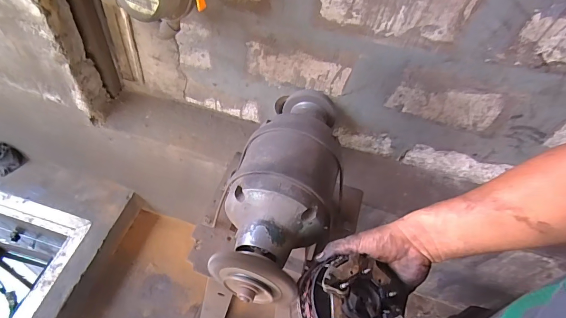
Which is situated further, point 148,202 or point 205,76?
point 148,202

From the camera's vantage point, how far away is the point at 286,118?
575 mm

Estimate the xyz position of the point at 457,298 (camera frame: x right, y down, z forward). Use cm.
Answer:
(67.0, 54.7, 139.3)

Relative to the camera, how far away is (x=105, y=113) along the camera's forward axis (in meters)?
1.134

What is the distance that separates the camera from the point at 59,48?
909mm

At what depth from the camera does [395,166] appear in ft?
3.849

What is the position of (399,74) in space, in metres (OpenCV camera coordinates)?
(0.300, -0.219, 0.959)

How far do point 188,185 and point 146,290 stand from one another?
45.3 cm

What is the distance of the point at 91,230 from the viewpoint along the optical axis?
127.9cm

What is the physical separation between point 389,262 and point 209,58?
0.812 metres

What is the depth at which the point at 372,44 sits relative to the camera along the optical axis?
91.2 cm

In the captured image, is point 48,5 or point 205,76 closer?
point 48,5

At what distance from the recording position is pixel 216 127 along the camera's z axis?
1.162 metres

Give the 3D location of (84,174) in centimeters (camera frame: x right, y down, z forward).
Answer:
(-84.1, 6.5, 136.3)

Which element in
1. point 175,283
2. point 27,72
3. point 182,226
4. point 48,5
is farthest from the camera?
point 182,226

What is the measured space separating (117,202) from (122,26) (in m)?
0.684

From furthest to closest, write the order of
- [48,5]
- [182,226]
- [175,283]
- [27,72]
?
[182,226]
[175,283]
[27,72]
[48,5]

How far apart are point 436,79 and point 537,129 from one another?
0.298 metres

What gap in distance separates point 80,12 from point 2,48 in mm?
253

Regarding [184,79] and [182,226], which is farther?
[182,226]

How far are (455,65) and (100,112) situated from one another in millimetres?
1065

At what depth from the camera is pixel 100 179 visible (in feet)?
4.452

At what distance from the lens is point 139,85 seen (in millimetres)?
1159
